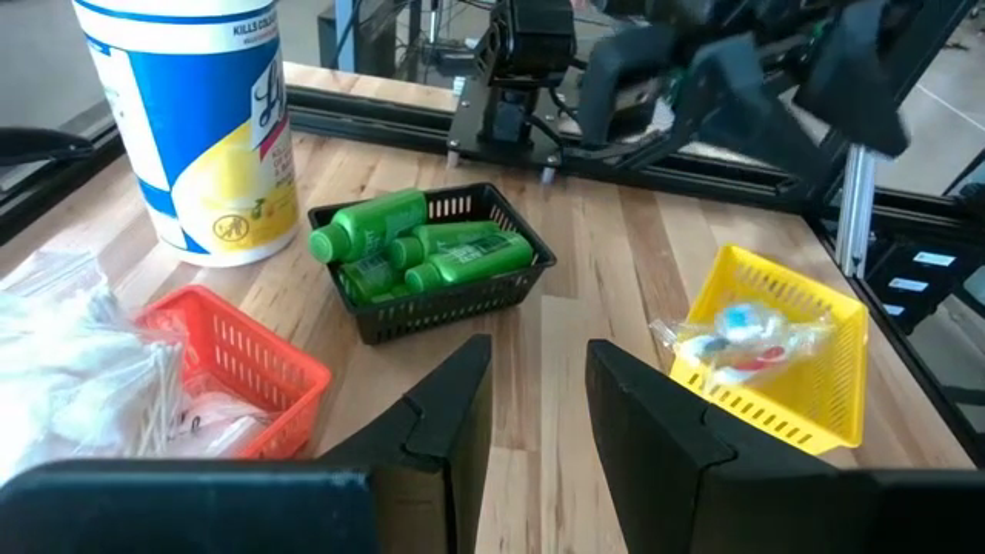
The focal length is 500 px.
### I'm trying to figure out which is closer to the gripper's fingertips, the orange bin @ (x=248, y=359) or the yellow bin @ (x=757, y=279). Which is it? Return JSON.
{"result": "orange bin"}

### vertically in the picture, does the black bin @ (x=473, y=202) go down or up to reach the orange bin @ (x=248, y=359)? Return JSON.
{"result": "down"}

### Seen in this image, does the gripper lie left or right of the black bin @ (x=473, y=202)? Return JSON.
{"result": "right"}

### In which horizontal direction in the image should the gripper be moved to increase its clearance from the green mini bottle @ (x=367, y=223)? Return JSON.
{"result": "right"}

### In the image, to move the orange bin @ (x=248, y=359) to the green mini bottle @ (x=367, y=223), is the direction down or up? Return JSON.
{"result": "up"}

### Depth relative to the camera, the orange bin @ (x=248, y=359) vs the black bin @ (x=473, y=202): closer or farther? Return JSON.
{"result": "closer"}

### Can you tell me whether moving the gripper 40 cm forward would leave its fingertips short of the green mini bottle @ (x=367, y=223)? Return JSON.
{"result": false}

